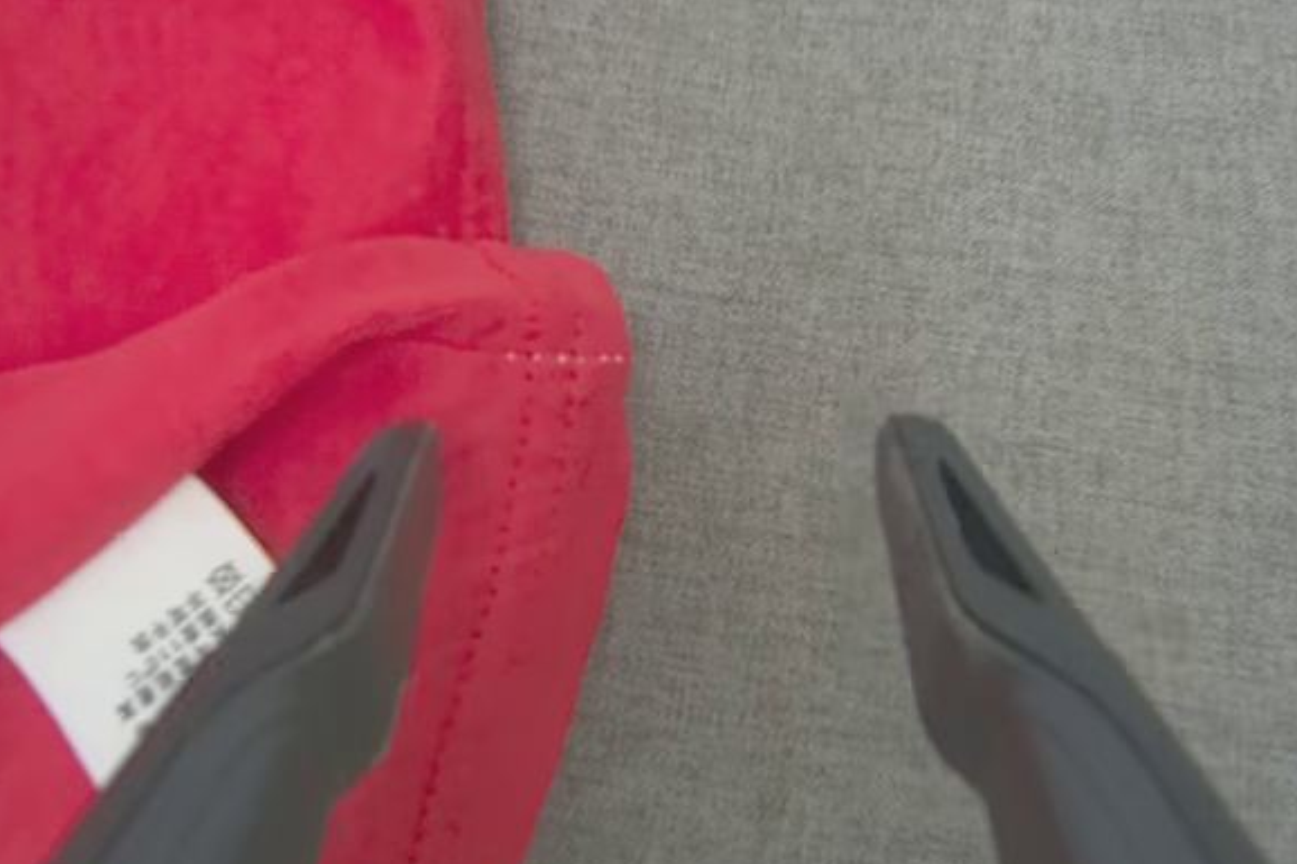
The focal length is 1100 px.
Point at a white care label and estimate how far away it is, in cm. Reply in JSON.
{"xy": [113, 638], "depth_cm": 11.3}
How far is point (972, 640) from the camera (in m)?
0.085
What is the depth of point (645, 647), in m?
0.144
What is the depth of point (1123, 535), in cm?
14.7
